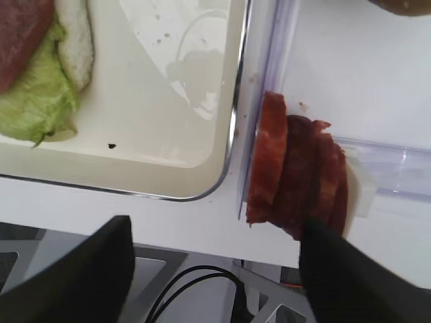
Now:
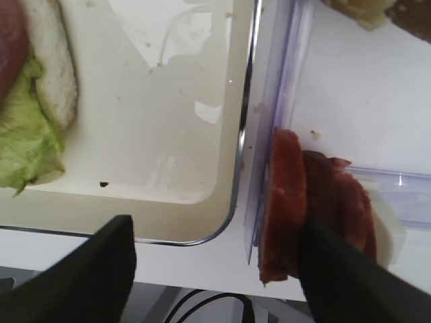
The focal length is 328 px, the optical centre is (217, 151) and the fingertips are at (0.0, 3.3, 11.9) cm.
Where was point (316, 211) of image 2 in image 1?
[295, 159]
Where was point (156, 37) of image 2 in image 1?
[165, 10]
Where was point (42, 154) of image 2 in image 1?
[59, 110]
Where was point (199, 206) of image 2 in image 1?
[197, 170]
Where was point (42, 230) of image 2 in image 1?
[52, 182]
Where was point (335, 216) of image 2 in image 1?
[312, 164]
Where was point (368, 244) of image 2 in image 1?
[339, 189]
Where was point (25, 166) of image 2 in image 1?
[44, 120]
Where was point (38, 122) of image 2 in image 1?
[58, 80]
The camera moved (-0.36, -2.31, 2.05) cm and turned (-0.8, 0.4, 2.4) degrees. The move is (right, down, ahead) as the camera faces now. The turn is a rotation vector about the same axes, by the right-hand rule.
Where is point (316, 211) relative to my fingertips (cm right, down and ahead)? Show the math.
Same point in image 1: (295, 159)
Lens distortion: small
Without the rotation = (295, 159) rotated by (0.8, -0.4, -2.4) degrees = (293, 151)
Shift in y = 151 − 211 = -60 px
Pixels from centre = 151 − 151 = 0 px
Depth = (focal length × move down − pixels from centre × move ahead) / shift = (328 × (-2.31) − 0 × 2.05) / (-60) = (-757.68 − 0) / (-60) = -757.68 / (-60) = 12.6 cm
Right of the camera = (x − centre x) × depth / focal length = (316 − 217) × 12.6 / 328 = 3.8 cm
Down from the camera = (y − centre y) × depth / focal length = (211 − 151) × 12.6 / 328 = 2.3 cm
From the fingertips = (right, down, depth) − fingertips = (3.8, 2.3, 12.6) − (0.0, 3.3, 11.9) = (3.8, -1.0, 0.7) cm
Between the fingers? maybe
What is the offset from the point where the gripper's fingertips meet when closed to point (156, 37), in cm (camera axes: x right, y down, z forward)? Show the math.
Same point in image 1: (165, 10)
Lens distortion: small
Without the rotation = (165, 10) rotated by (0.8, -0.4, -2.4) degrees = (156, 7)
Shift in y = 7 − 37 = -30 px
Pixels from centre = 7 − 151 = -144 px
Depth = (focal length × move down − pixels from centre × move ahead) / shift = (328 × (-2.31) − (-144) × 2.05) / (-30) = (-757.68 − (-295.2)) / (-30) = -462.48 / (-30) = 15.4 cm
Right of the camera = (x − centre x) × depth / focal length = (156 − 217) × 15.4 / 328 = -2.9 cm
Down from the camera = (y − centre y) × depth / focal length = (37 − 151) × 15.4 / 328 = -5.4 cm
From the fingertips = (right, down, depth) − fingertips = (-2.9, -5.4, 15.4) − (0.0, 3.3, 11.9) = (-2.9, -8.7, 3.5) cm
Between the fingers? no
